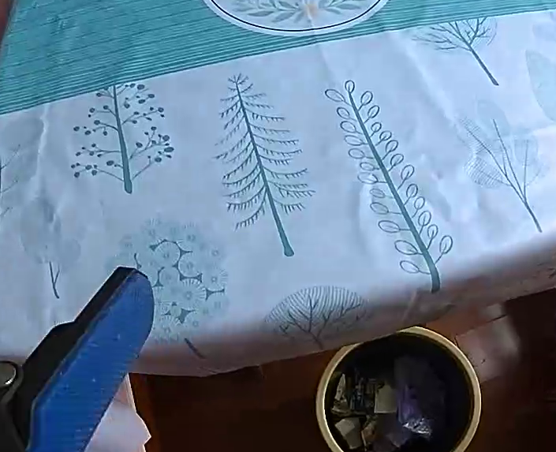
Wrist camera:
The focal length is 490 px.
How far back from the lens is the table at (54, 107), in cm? approximately 38.2 centimetres
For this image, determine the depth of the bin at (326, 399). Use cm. approximately 68.7 centimetres
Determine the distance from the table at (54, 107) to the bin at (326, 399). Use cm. approximately 53.4 centimetres
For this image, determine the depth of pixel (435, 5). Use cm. approximately 41.8 centimetres
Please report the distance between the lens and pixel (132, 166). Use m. approximately 0.354 metres
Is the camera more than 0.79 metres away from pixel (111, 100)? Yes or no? no
